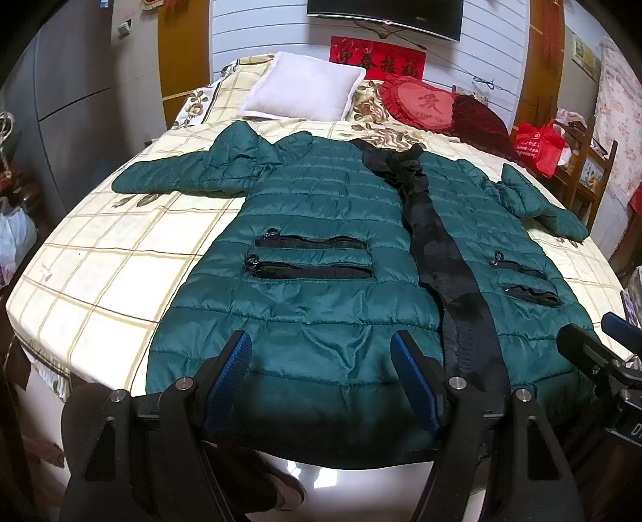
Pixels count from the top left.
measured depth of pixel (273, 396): 12.9cm.
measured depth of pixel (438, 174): 41.3cm.
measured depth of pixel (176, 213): 32.2cm.
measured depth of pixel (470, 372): 14.3cm.
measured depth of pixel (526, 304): 19.2cm.
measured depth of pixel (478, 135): 90.8cm.
